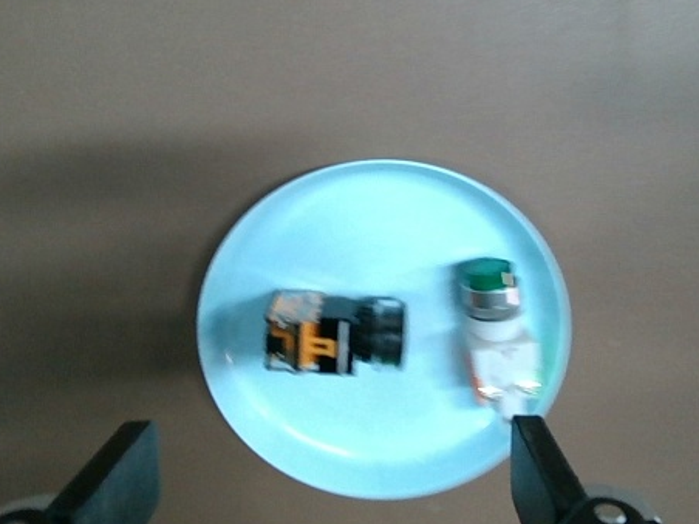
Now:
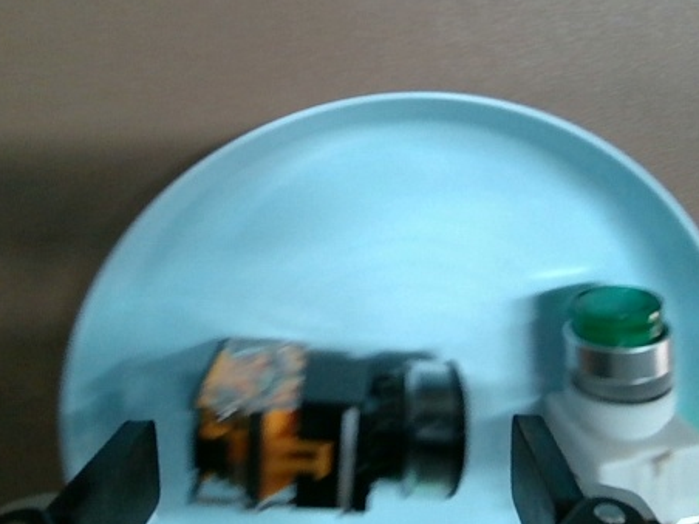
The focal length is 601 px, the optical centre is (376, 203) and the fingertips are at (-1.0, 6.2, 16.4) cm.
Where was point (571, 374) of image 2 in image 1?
[464, 306]
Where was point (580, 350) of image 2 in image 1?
[467, 292]
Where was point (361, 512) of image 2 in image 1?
[350, 375]
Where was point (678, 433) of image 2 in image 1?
[521, 337]
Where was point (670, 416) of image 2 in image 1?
[518, 328]
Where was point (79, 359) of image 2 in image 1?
[205, 299]
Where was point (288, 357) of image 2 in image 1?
[314, 299]
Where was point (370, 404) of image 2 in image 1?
[356, 320]
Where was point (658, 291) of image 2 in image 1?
[512, 260]
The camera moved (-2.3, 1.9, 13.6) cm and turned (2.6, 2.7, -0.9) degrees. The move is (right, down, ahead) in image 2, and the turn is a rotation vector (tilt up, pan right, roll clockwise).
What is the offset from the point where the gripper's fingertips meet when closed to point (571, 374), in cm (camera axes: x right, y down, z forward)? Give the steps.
In image 1: (464, 306)
Lens distortion: small
Without the rotation = (464, 306) rotated by (-2.6, -2.7, 0.9) degrees = (434, 335)
Parallax in x = 434 − 571 = -137 px
Pixels from centre = 434 − 376 = 58 px
Depth = (focal length × move right − pixels from centre × move ahead) / parallax = (601 × (-2.3) − 58 × 13.6) / (-137) = (-1382.3 − 788.8) / (-137) = -2171.1 / (-137) = 15.8 cm
Right of the camera = (x − centre x) × depth / focal length = (571 − 376) × 15.8 / 601 = 5.1 cm
Down from the camera = (y − centre y) × depth / focal length = (374 − 203) × 15.8 / 601 = 4.5 cm
Offset = (right, down, depth) − fingertips = (5.1, 4.5, 15.8) − (-1.0, 6.2, 16.4) = (6.1, -1.7, -0.6) cm
Between the fingers? no
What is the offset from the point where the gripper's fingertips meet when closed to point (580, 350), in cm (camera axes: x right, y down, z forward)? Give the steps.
In image 1: (467, 292)
Lens distortion: small
Without the rotation = (467, 292) rotated by (-2.6, -2.7, 0.9) degrees = (437, 321)
Parallax in x = 437 − 580 = -143 px
Pixels from centre = 437 − 376 = 61 px
Depth = (focal length × move right − pixels from centre × move ahead) / parallax = (601 × (-2.3) − 61 × 13.6) / (-143) = (-1382.3 − 829.6) / (-143) = -2211.9 / (-143) = 15.5 cm
Right of the camera = (x − centre x) × depth / focal length = (580 − 376) × 15.5 / 601 = 5.3 cm
Down from the camera = (y − centre y) × depth / focal length = (350 − 203) × 15.5 / 601 = 3.8 cm
Offset = (right, down, depth) − fingertips = (5.3, 3.8, 15.5) − (-1.0, 6.2, 16.4) = (6.3, -2.4, -0.9) cm
Between the fingers? no
